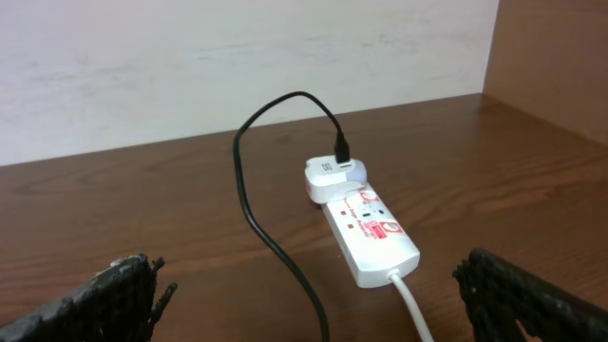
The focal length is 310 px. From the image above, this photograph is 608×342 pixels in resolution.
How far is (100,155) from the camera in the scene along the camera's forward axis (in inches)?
22.41

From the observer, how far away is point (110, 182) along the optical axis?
18.89 inches

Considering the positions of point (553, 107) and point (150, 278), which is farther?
point (553, 107)

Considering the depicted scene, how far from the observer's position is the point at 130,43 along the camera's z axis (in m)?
0.508

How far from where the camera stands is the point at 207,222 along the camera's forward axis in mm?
380

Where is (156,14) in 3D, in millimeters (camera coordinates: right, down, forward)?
(-235, -252, 496)

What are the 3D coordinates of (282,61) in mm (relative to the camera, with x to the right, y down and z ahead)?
(-35, -203, 577)

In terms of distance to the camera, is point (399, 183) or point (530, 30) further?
point (530, 30)

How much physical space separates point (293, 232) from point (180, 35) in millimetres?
393

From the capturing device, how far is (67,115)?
541mm

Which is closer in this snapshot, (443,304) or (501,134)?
(443,304)

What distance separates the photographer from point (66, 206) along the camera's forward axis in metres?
0.437

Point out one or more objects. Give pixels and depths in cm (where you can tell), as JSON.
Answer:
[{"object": "socket", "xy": [370, 233], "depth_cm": 30.9}, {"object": "white adapter", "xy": [328, 175], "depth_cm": 34.8}, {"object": "black cable", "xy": [251, 217]}]

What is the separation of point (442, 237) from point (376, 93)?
39.7cm

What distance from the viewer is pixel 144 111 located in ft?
1.862

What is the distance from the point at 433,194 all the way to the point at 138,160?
0.481 m

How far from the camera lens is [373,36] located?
59.0cm

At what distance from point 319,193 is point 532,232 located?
23.3cm
